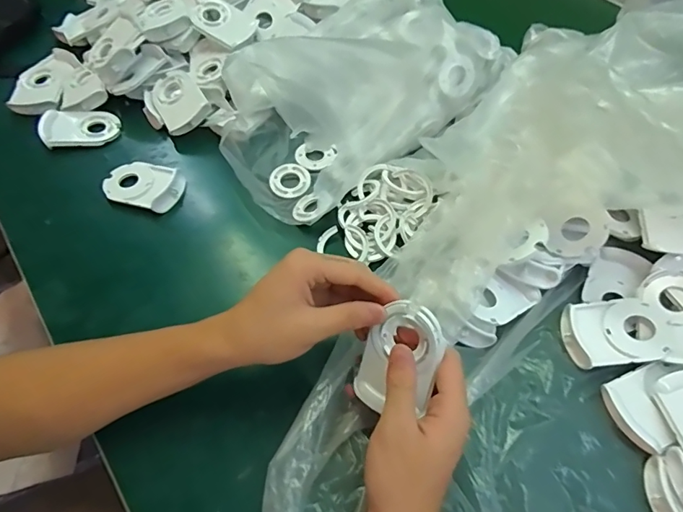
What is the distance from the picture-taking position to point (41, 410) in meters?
0.321

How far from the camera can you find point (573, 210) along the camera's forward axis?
43.3cm

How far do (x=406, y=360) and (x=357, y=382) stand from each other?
62 millimetres

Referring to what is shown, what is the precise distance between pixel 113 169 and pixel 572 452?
0.524m

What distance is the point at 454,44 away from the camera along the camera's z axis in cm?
52.1

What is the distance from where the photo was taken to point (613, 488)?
1.142 ft

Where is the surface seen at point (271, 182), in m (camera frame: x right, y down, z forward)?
(-0.077, -0.081, 0.518)

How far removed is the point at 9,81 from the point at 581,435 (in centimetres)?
78.4

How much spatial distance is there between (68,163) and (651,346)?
61.5 cm

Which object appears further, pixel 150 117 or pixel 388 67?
pixel 150 117

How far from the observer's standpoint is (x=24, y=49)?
64.7 centimetres

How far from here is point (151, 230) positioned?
19.02 inches

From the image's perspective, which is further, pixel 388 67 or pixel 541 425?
pixel 388 67

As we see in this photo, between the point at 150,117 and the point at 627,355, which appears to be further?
the point at 150,117

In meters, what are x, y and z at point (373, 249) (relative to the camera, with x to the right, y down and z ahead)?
(0.031, -0.007, 0.460)

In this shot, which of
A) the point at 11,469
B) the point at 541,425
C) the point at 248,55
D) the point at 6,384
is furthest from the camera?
the point at 11,469

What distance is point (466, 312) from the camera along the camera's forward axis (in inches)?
15.00

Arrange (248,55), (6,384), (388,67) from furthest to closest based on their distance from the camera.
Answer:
(388,67), (248,55), (6,384)

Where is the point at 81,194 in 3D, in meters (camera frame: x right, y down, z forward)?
(-0.280, -0.066, 0.507)

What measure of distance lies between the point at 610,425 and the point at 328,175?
0.329 meters

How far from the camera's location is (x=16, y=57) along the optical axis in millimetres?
643

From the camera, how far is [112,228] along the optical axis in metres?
0.483

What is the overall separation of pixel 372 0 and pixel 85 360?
1.715 feet
